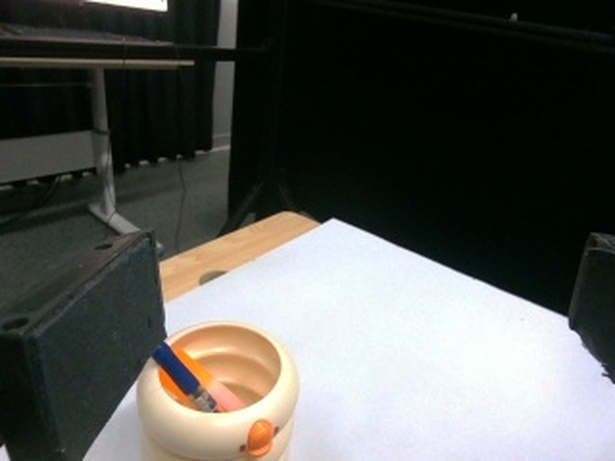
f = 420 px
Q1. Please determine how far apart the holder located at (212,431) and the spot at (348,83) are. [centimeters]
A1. About 129.0 cm.

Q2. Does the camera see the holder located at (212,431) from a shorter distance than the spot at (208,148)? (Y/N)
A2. Y

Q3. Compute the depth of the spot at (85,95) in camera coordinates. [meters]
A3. Depth: 1.865 m.

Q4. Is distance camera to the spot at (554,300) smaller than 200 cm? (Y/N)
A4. Y

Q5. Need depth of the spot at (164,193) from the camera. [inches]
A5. Depth: 84.9 in.

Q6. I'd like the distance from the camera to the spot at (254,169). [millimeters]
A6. It's about 1648 mm away.

